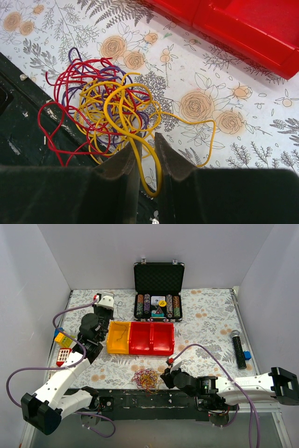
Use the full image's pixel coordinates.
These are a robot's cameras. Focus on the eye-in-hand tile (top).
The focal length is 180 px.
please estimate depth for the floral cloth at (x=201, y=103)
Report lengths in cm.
22.1

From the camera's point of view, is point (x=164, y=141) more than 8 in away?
Nope

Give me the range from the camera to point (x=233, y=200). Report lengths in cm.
3.0

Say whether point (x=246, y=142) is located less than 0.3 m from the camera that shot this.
Yep

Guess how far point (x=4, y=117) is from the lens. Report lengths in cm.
28.7

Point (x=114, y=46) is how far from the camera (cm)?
26.6

